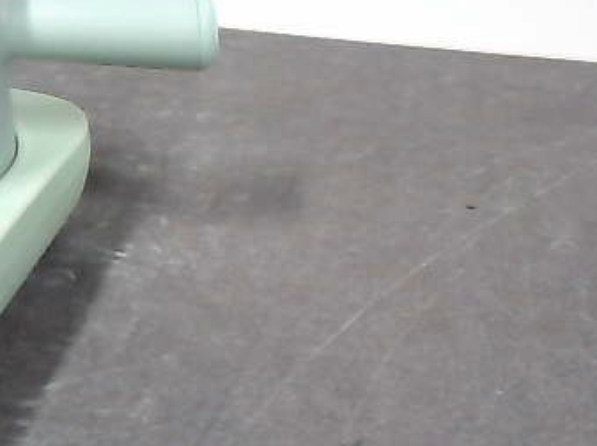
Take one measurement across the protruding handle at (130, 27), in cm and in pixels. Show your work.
Actual size: about 8.0 cm
Edge pixels: (3, 22), (217, 31)
Apparent size = sqrt((217 - 3)^2 + (31 - 22)^2) = 214 px
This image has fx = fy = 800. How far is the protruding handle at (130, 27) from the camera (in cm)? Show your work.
Distance from the camera = focal length * actual size / apparent size = 800 * 8.0 / 214 = 29.9 cm
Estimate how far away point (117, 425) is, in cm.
28.6
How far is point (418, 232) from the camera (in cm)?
42.0
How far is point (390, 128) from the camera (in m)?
0.537
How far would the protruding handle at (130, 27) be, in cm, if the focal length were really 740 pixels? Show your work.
Distance from the camera = focal length * actual size / apparent size = 740 * 8.0 / 214 = 27.7 cm
